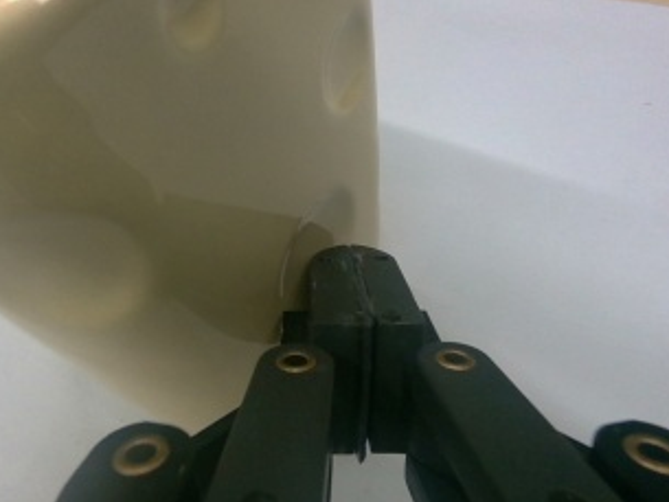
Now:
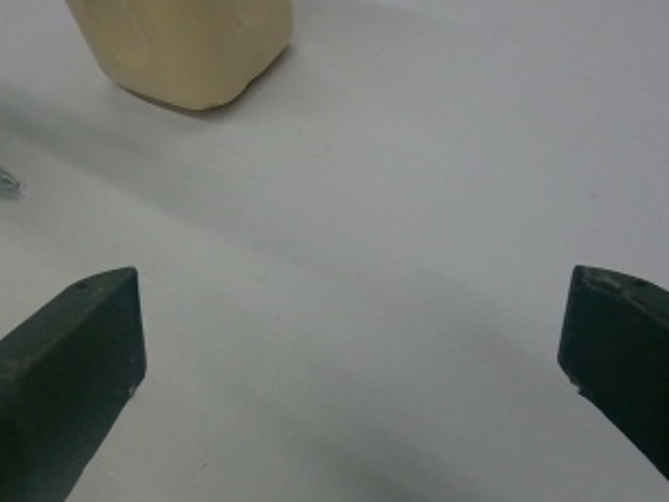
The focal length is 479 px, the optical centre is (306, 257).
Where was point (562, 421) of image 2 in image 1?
out of view
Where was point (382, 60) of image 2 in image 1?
[461, 273]
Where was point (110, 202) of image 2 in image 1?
out of view
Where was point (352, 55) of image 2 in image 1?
[407, 259]
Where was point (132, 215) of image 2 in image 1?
out of view
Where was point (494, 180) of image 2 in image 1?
out of view
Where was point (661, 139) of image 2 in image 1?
out of view
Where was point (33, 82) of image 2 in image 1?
out of view
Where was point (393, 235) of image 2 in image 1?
out of view
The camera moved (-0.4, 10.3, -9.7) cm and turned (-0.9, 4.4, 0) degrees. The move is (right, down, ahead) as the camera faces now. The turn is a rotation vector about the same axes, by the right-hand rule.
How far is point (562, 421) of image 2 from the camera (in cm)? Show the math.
Match in image 1: out of view, so can't triangulate
Estimated depth: about 13.7 cm
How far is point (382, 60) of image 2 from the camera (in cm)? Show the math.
Match in image 1: (461, 273)
Lens distortion: small
Without the rotation = (461, 273) rotated by (0.9, -4.4, 0) degrees = (421, 265)
Parallax in y = 265 - 60 = 205 px
Pixels from centre = 265 - 257 = 8 px
Depth = (focal length * move down - pixels from centre * move ahead) / parallax = (479 * 10.3 - 8 * (-9.7)) / 205 = (4933.7 - (-77.6)) / 205 = 5011.3 / 205 = 24.4 cm
